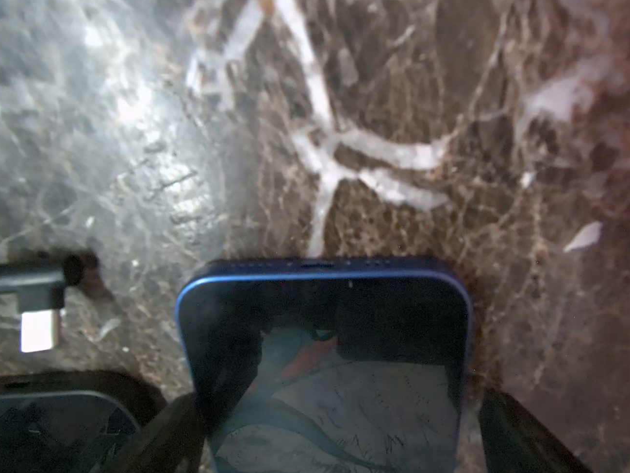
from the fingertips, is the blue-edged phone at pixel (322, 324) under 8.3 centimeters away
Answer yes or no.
yes
